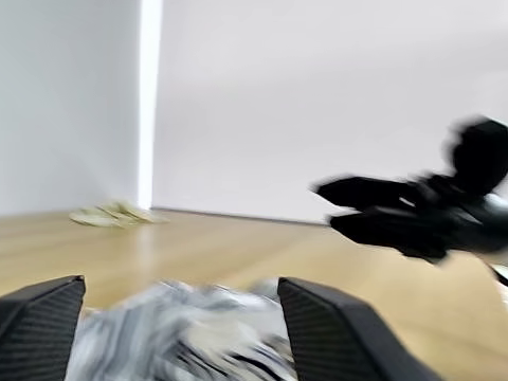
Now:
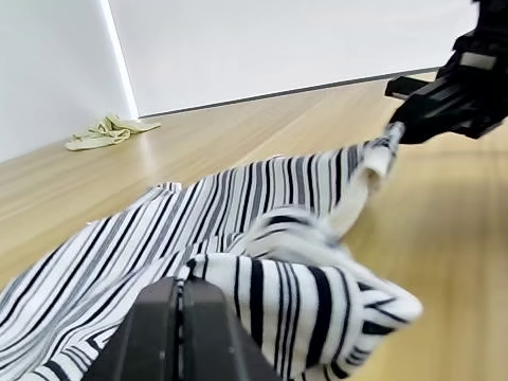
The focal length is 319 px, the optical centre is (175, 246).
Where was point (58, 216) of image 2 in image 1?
hidden
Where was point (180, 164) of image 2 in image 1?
[179, 267]
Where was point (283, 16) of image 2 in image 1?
[294, 160]
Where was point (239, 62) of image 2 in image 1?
[249, 186]
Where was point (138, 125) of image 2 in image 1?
[147, 215]
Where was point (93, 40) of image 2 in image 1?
[126, 135]
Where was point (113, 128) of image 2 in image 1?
[122, 212]
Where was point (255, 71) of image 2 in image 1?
[262, 197]
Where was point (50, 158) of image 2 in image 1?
[52, 224]
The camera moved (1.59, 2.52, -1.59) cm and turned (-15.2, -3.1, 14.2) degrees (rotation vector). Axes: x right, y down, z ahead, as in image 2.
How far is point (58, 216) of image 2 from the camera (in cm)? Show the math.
Match in image 1: hidden, so can't triangulate
Depth by eye ~ 41.2 cm
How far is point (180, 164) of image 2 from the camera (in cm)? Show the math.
Match in image 1: (179, 267)
Lens distortion: small
Without the rotation = (179, 267) rotated by (15.2, 3.1, -14.2) degrees = (191, 178)
Parallax in y = 178 - 164 = 14 px
Pixels from centre = 178 - 246 = -68 px
Depth = (focal length * move down - pixels from centre * move ahead) / parallax = (319 * 2.52 - (-68) * (-1.59)) / 14 = (803.88 - 108.12) / 14 = 695.76 / 14 = 49.7 cm
